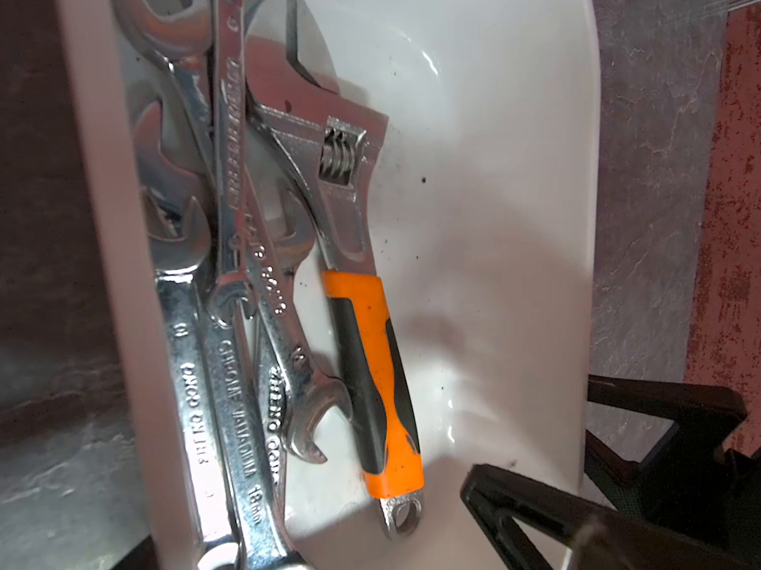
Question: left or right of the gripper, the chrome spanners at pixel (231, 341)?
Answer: left

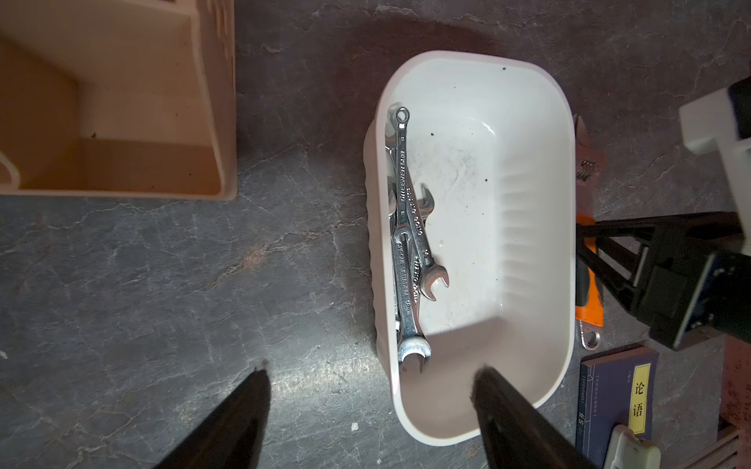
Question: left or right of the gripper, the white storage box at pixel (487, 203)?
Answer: right

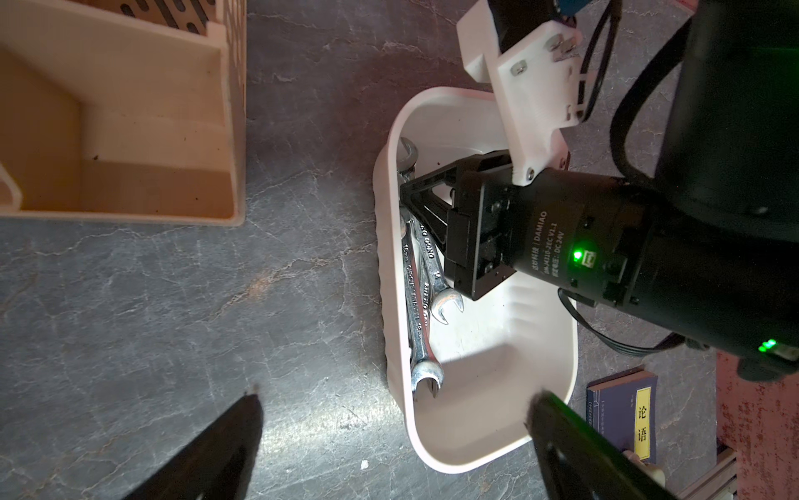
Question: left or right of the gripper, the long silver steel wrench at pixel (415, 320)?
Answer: right

